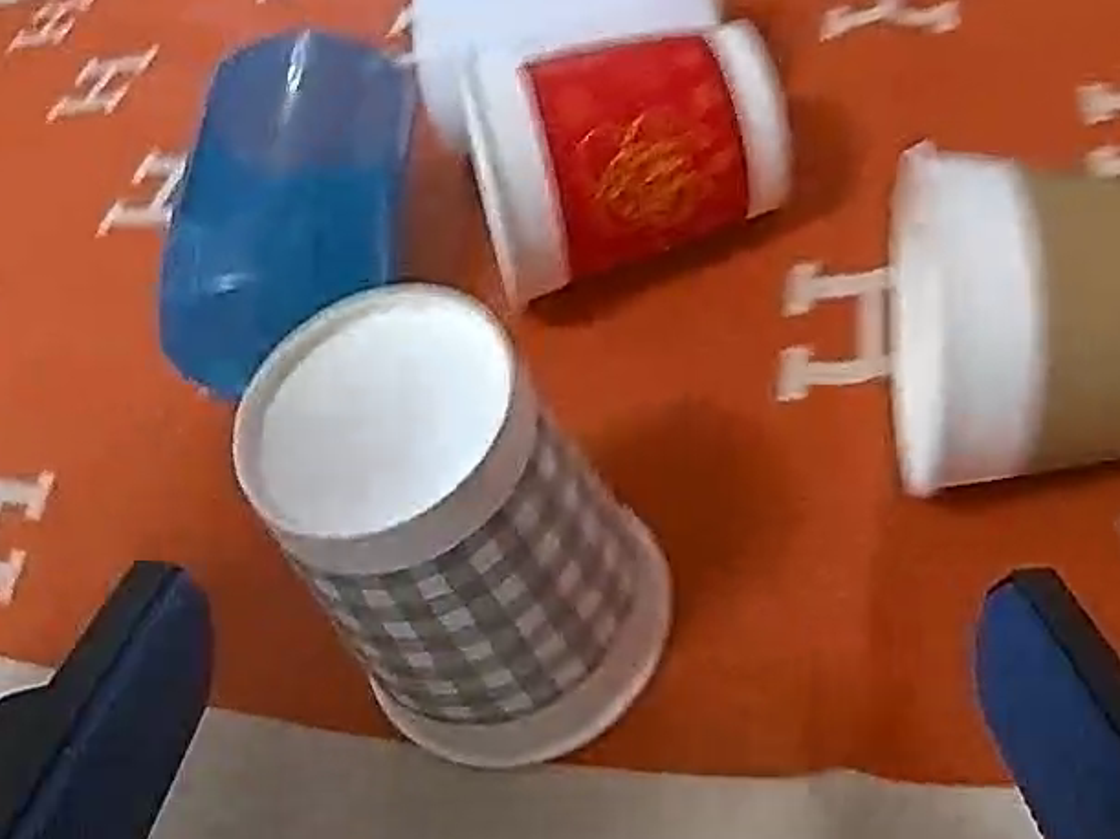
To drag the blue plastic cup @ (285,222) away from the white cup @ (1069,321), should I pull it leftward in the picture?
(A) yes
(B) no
A
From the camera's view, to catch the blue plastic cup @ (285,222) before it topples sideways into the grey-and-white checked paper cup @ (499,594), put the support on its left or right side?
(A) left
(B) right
B
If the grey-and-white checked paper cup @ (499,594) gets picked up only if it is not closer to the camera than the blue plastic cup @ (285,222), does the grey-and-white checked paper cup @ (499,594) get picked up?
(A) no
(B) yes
A
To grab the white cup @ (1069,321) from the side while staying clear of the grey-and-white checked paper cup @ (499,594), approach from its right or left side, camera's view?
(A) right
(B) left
A
